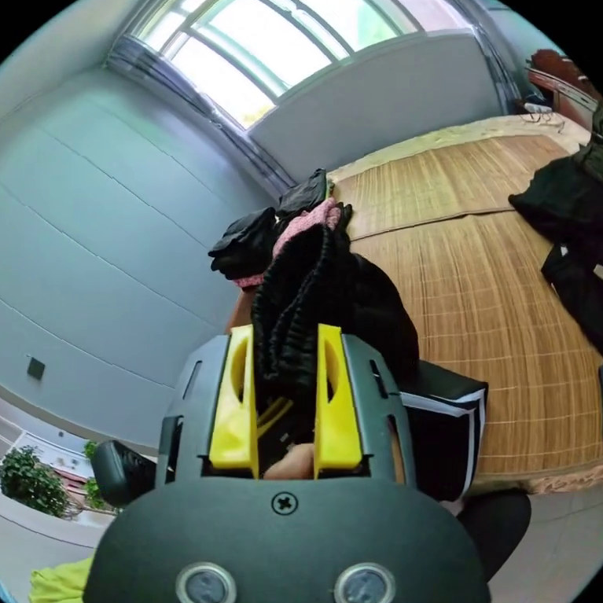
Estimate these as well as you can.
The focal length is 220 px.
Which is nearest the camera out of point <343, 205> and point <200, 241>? Point <343, 205>.
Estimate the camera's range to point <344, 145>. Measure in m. Approx. 1.83 m.
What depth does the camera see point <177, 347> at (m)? Approx. 1.33 m.
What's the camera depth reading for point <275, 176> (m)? Approx. 2.23 m.
